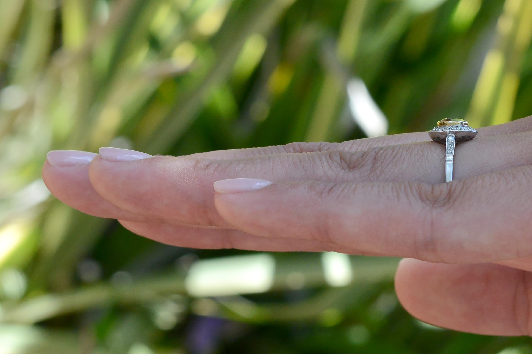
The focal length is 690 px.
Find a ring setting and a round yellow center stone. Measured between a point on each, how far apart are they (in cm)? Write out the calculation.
Ring setting: pixel (451, 139), depth ≈ 13.6 cm
Round yellow center stone: pixel (452, 122), depth ≈ 13.8 cm
Gap in the image plane ≈ 0.4 cm
Depth gap = 13.8 - 13.6 = 0.2 cm
Distance = sqrt(gap in the image plane^2 + depth gap^2) = sqrt(0.4^2 + 0.2^2) = 0.4 cm
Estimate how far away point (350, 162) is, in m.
0.137
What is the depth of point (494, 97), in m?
0.205
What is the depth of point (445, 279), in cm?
17.1
